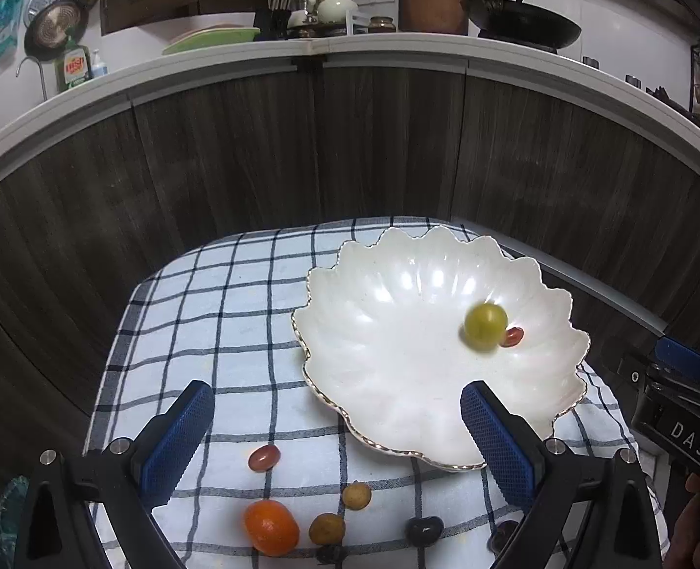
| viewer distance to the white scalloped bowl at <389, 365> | 28.7 cm. |
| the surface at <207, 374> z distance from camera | 27.7 cm. |
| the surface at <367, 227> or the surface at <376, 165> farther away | The surface at <376, 165>. |
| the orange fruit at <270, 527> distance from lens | 14.3 cm. |
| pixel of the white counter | <389, 60> |
